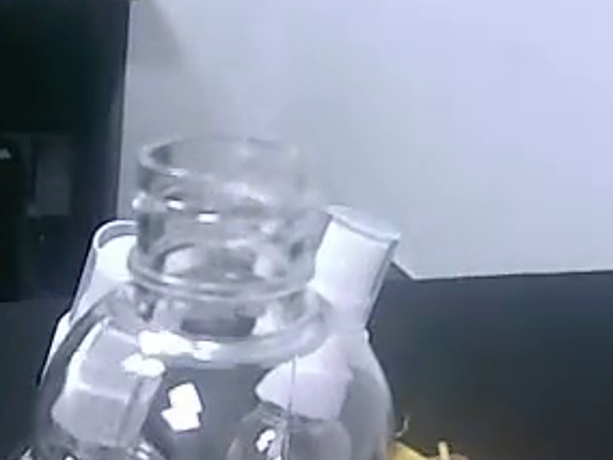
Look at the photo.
camera to the surface at (402, 312) distance pls
1: 853 millimeters 2: 340 millimeters 3: 538 millimeters
Answer: 3
Please report the distance between the lens and the surface at (247, 411).
1: 179 millimeters 2: 552 millimeters 3: 314 millimeters 4: 102 millimeters
Answer: 4
Which lies at the greater depth: the surface at (586, 156) or the surface at (404, 376)?
1: the surface at (404, 376) 2: the surface at (586, 156)
Answer: 2
is the camera less than 3400 millimeters away from the surface at (162, 20)
1: Yes 2: No
Answer: 1
Is the surface at (434, 57) set back farther from the camera than the surface at (327, 113)?
1: No 2: Yes
Answer: 1
Measure how far the surface at (586, 156) and the surface at (404, 376) are from each other.
1: 431 millimeters 2: 1365 millimeters 3: 767 millimeters 4: 2430 millimeters
Answer: 3
Taking depth into account, what's the distance between the surface at (434, 57) and the surface at (402, 312)?
1: 2141 millimeters 2: 1011 millimeters
Answer: 2
